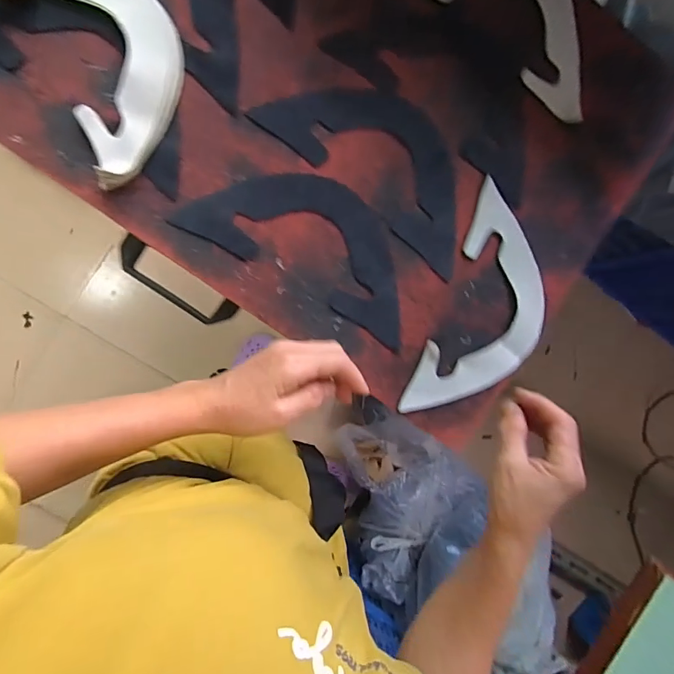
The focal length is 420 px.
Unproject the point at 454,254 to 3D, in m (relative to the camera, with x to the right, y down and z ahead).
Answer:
(0.129, -0.090, 0.461)

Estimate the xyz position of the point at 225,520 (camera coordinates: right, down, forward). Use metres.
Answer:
(-0.065, 0.106, 0.243)

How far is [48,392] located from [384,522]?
969 mm

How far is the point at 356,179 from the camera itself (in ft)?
1.456

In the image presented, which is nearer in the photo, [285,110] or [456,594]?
[456,594]

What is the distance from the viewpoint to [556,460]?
1.109 feet

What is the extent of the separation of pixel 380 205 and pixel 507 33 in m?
0.230

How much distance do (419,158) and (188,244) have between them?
0.852 ft

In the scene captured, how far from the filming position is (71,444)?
27.2 cm

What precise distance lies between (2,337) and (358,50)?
4.025 feet

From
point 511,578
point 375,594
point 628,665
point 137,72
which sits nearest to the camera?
point 511,578

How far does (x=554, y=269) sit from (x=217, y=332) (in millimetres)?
909

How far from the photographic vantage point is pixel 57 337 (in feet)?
3.796

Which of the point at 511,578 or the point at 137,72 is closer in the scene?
the point at 511,578

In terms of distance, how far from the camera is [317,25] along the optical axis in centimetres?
43.0

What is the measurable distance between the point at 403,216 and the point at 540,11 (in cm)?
26.5

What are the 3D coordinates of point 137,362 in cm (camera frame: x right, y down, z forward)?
(-55.1, 6.9, 115.8)

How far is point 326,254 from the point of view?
17.57 inches

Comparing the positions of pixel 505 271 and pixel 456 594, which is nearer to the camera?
pixel 456 594

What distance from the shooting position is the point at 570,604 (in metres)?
1.338

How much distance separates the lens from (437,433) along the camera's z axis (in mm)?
473

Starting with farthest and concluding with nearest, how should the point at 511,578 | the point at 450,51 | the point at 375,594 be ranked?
the point at 375,594
the point at 450,51
the point at 511,578

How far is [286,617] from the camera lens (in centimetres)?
19.6
